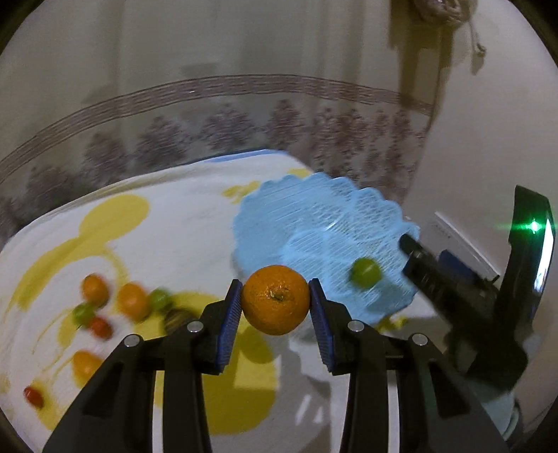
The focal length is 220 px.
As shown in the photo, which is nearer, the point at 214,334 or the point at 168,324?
the point at 214,334

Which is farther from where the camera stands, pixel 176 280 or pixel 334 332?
pixel 176 280

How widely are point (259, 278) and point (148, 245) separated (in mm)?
220

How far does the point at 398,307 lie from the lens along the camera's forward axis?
0.16m

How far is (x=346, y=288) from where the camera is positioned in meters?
0.23

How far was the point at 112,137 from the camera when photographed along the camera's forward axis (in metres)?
0.34

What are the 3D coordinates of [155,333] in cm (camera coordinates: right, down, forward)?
(-12.6, 10.9, 17.7)

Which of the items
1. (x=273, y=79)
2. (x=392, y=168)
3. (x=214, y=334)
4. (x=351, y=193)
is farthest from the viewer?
(x=392, y=168)

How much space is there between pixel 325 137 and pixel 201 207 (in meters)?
0.34

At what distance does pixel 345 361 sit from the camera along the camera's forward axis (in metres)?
0.06

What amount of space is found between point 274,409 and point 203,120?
1.716 feet

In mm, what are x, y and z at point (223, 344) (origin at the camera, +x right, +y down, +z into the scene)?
(-21, 45, 72)

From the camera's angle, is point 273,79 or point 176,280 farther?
point 273,79

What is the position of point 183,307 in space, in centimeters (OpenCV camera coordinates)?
(-10.0, 8.5, 20.3)

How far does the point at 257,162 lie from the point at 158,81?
0.916 ft

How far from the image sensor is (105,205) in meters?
0.32

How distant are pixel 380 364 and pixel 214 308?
0.07 metres

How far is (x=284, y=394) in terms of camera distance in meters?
0.14

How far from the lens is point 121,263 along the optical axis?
0.757 ft

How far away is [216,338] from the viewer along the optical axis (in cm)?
7.2

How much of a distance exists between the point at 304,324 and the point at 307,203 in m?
0.17

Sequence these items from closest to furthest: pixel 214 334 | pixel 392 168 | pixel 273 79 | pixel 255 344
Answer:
pixel 214 334, pixel 255 344, pixel 273 79, pixel 392 168

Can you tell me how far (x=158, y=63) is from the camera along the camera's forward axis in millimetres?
290
